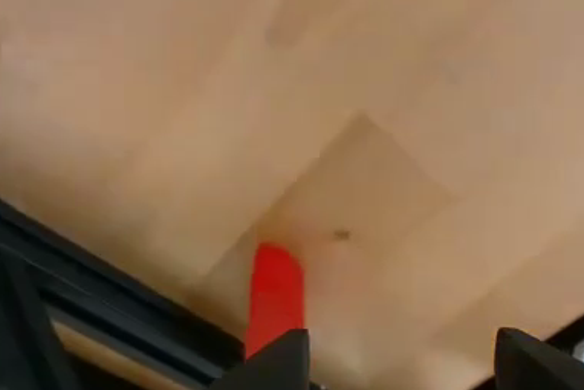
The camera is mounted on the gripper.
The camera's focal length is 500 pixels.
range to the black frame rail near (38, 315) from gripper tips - 12.5 centimeters
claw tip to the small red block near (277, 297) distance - 8.5 centimeters
